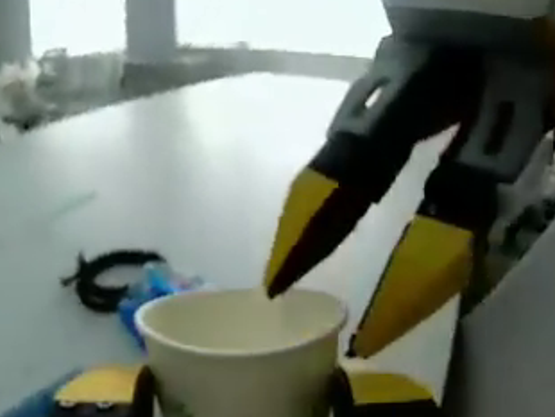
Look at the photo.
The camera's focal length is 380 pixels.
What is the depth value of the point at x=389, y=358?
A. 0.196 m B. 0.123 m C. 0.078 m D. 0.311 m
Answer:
D
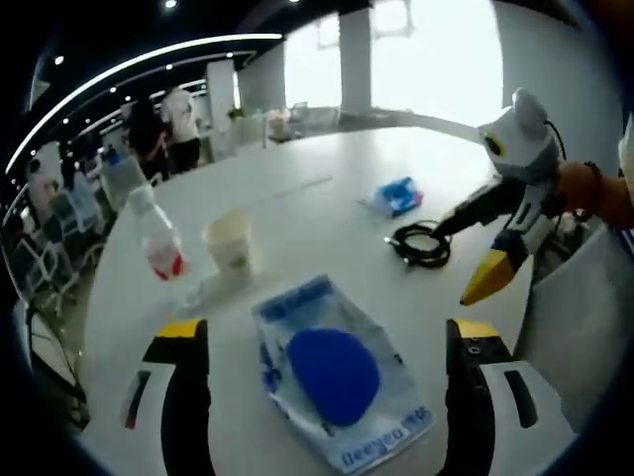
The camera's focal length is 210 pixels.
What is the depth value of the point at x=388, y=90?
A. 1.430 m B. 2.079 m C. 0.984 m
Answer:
B
